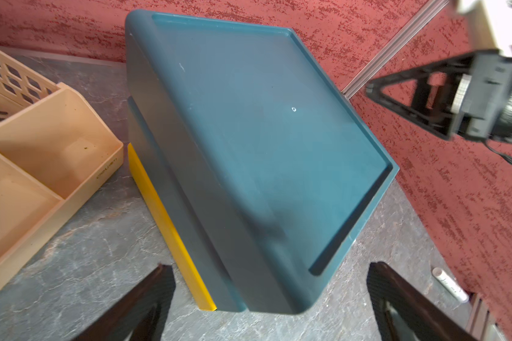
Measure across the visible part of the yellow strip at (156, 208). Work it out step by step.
Actual span ≈ 19.7 cm
Edges: (128, 154), (209, 310)
Span in pixels = √((209 − 128)² + (310 − 154)²) = 176 px
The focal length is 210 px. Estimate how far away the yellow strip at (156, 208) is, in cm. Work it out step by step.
Distance from the camera = focal length × actual span / span in pixels = 210 × 19.7 / 176 = 23.5 cm
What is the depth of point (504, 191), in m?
0.541
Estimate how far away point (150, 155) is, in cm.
19.2
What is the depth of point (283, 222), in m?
0.126
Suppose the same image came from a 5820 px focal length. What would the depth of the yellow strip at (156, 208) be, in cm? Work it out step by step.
Distance from the camera = focal length × actual span / span in pixels = 5820 × 19.7 / 176 = 651.4 cm
